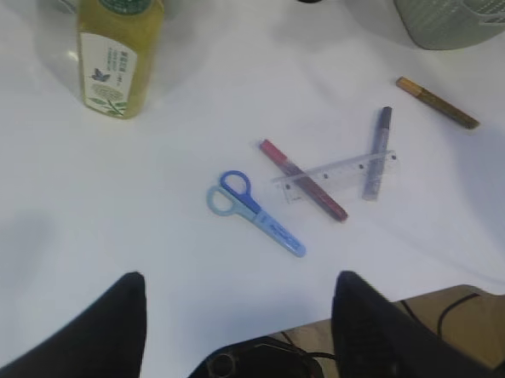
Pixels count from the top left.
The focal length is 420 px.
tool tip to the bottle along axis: 22.9cm
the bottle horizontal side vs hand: left
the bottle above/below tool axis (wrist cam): up by 7.1cm
